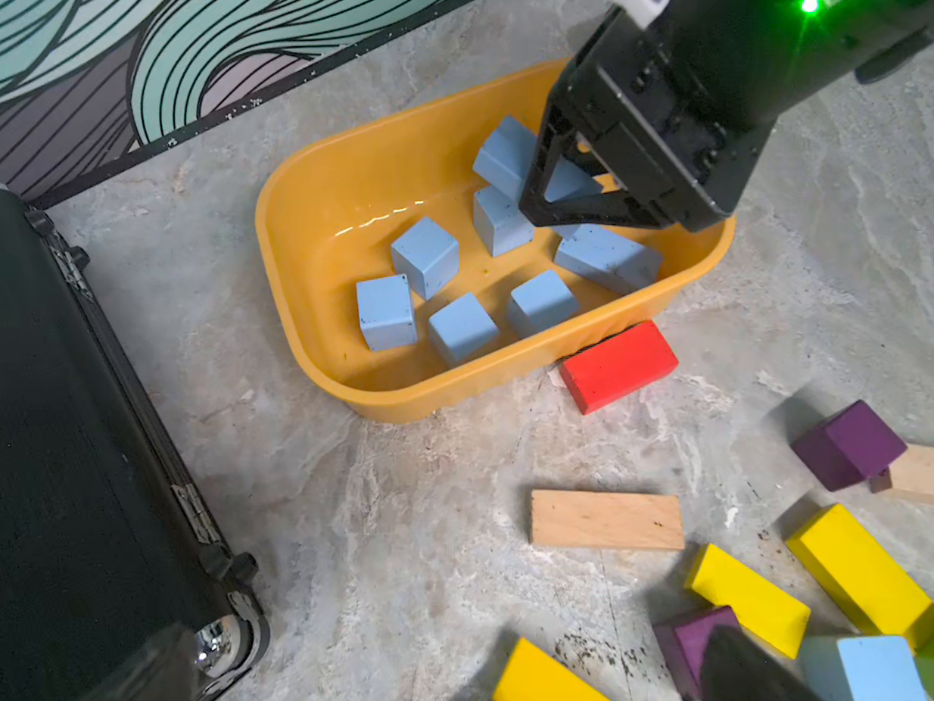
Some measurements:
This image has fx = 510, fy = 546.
Operator: Is the yellow bowl seen at (357, 185) at a distance of more than 10cm from the gripper's fingertips, in a straight line? (Y/N)
Robot: Y
Operator: Which direction, right or left, would a robot push the yellow brick seen at (543, 693) to get it to the purple cube seen at (851, 447)?
Robot: right
Operator: up or down in the image to move the gripper toward the yellow brick seen at (543, 693)?
Robot: down
Operator: In the image, to move the purple cube seen at (851, 447) to the yellow brick seen at (543, 693), is the direction down or up?
Robot: down
